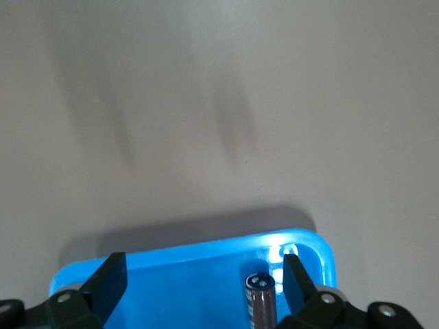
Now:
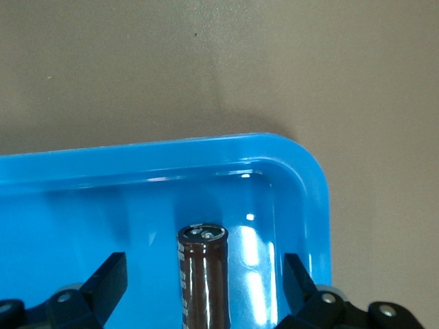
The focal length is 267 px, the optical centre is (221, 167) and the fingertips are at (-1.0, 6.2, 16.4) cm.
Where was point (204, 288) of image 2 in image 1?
[263, 316]
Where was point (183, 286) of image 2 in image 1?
[251, 314]
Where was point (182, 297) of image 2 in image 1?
[251, 320]
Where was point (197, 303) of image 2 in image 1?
[260, 324]
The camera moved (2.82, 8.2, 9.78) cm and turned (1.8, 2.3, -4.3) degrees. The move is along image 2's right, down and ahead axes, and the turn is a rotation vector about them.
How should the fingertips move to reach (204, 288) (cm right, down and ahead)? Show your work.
Same point in image 1: (263, 316)
Lens distortion: small
Corrected for the turn = (263, 316) rotated by (-1.8, -2.3, 4.3) degrees = (241, 329)
Shift in y = 329 - 288 = 41 px
Pixels from centre = 329 - 167 = 162 px
Depth = (focal length * move down - pixels from centre * move ahead) / shift = (267 * 8.2 - 162 * 9.78) / 41 = (2189.4 - 1584.36) / 41 = 605.04 / 41 = 14.8 cm
Right of the camera = (x - centre x) * depth / focal length = (204 - 221) * 14.8 / 267 = -0.9 cm
Down from the camera = (y - centre y) * depth / focal length = (288 - 167) * 14.8 / 267 = 6.7 cm
From the fingertips = (right, down, depth) - fingertips = (-0.9, 6.7, 14.8) - (-1.0, 6.2, 16.4) = (0.1, 0.5, -1.6) cm
Between the fingers? yes
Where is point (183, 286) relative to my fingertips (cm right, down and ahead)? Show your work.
Same point in image 1: (251, 314)
Lens distortion: small
Corrected for the turn = (251, 314) rotated by (-1.8, -2.3, 4.3) degrees = (229, 326)
Shift in x = 229 - 183 = 46 px
Pixels from centre = 229 - 221 = 8 px
Depth = (focal length * move right - pixels from centre * move ahead) / shift = (267 * 2.82 - 8 * 9.78) / 46 = (752.94 - 78.24) / 46 = 674.7 / 46 = 14.7 cm
Right of the camera = (x - centre x) * depth / focal length = (183 - 221) * 14.7 / 267 = -2.1 cm
Down from the camera = (y - centre y) * depth / focal length = (286 - 167) * 14.7 / 267 = 6.6 cm
From the fingertips = (right, down, depth) - fingertips = (-2.1, 6.6, 14.7) - (-1.0, 6.2, 16.4) = (-1.1, 0.4, -1.7) cm
Between the fingers? yes
